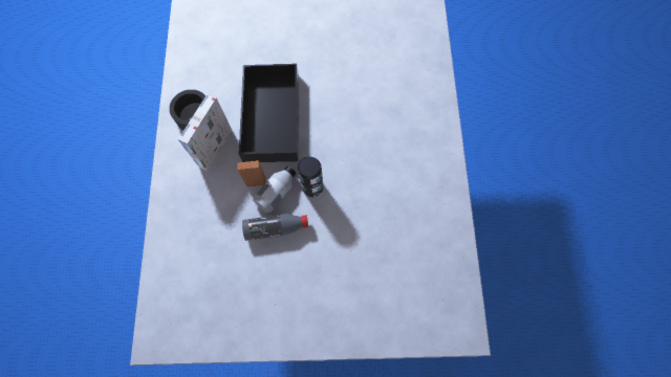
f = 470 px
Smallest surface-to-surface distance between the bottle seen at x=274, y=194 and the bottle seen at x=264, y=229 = 0.008 m
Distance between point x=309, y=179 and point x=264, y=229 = 0.162 m
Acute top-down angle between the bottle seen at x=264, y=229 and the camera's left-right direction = 8 degrees
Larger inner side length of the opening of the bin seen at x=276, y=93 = 0.243 m
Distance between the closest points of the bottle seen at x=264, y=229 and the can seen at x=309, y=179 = 0.052 m
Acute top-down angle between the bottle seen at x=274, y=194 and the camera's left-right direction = 53 degrees
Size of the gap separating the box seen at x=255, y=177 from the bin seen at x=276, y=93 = 0.044 m
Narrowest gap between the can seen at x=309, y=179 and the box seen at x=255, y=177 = 0.088 m
